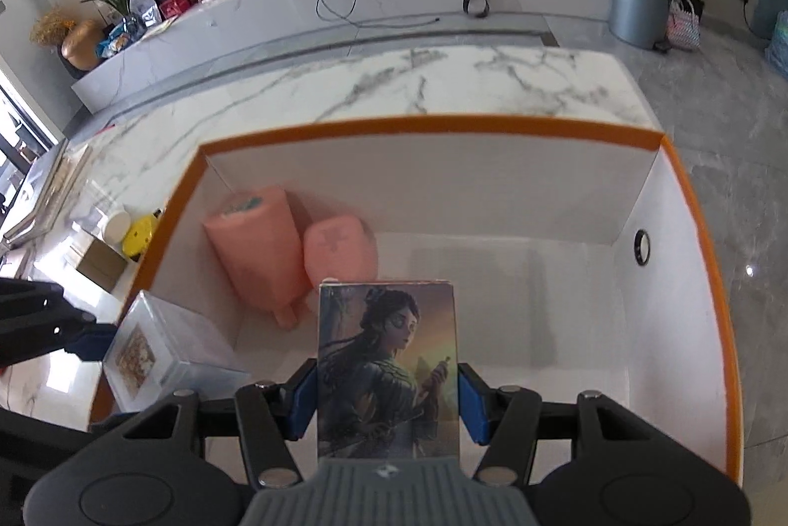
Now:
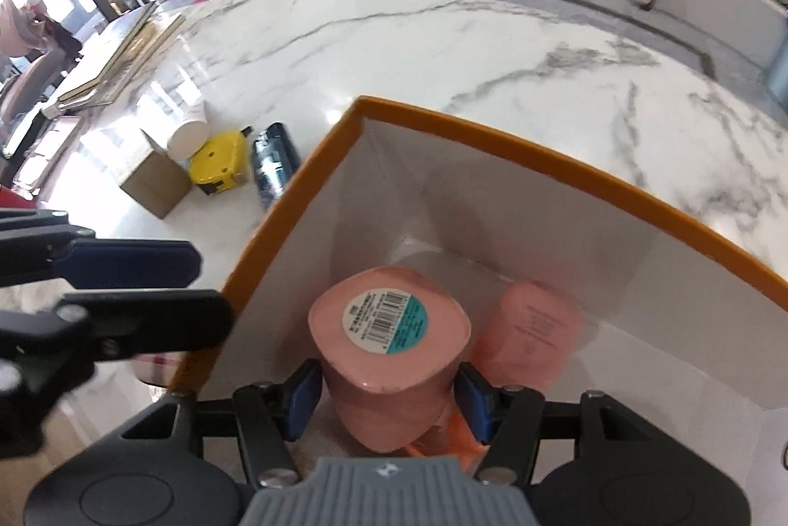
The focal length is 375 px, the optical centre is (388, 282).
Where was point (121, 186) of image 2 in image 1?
[77, 269]
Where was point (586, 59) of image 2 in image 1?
[384, 77]
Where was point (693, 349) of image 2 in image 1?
[488, 217]
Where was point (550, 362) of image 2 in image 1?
[360, 257]
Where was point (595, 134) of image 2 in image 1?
hidden
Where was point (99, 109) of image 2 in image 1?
[41, 238]
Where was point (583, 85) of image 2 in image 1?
[381, 96]
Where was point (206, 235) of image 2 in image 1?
hidden
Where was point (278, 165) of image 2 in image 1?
hidden
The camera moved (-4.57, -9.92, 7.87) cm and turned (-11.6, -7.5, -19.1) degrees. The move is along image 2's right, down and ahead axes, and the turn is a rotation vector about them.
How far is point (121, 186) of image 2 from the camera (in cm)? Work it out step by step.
Same point in image 1: (77, 269)
Lens distortion: too large to triangulate
Depth ≈ 23.4 cm
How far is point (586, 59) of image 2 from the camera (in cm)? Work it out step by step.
Same point in image 1: (384, 77)
Lens distortion: too large to triangulate
Depth ≈ 26.7 cm
